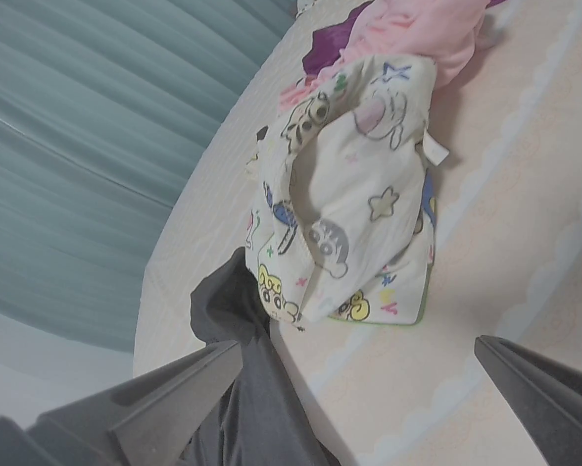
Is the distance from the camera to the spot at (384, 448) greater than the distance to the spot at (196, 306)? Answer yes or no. no
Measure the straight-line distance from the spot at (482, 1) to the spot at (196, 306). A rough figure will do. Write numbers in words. thirty-nine centimetres
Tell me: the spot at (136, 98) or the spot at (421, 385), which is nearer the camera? the spot at (421, 385)
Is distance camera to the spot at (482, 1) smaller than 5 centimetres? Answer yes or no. no
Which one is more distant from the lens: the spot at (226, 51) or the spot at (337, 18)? the spot at (226, 51)
